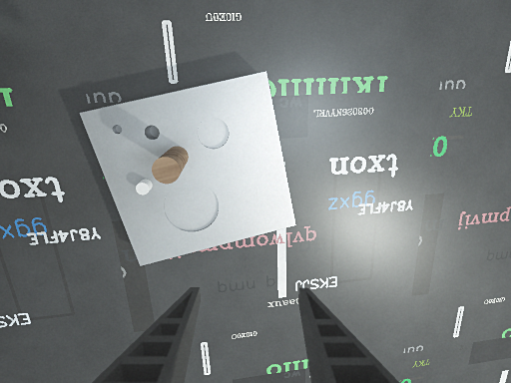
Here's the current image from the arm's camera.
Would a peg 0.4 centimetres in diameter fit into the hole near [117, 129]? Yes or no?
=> Yes
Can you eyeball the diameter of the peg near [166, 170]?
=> 2.0 centimetres
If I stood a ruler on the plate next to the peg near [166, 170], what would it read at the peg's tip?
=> 6.5 centimetres
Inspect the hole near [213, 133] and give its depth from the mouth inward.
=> 0.4 centimetres
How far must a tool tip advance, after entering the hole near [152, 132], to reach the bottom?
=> 2.3 centimetres
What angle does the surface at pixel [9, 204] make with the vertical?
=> 90 degrees
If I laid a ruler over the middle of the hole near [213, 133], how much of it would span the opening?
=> 3.0 centimetres
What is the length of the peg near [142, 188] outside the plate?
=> 1.4 centimetres
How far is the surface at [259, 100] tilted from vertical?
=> 90 degrees
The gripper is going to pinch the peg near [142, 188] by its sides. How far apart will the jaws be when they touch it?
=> 1.2 centimetres
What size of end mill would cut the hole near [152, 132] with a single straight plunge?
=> 1.3 centimetres
